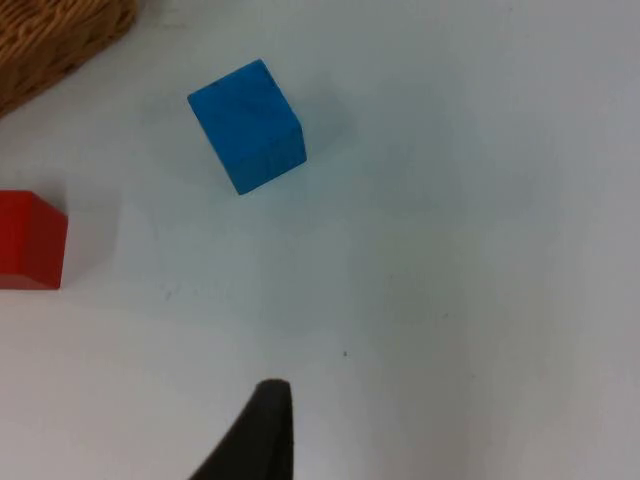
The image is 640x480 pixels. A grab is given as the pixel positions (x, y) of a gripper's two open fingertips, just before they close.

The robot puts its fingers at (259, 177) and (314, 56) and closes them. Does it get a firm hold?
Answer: No

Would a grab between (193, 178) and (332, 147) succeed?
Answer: Yes

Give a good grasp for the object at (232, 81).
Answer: [[198, 163], [302, 108]]

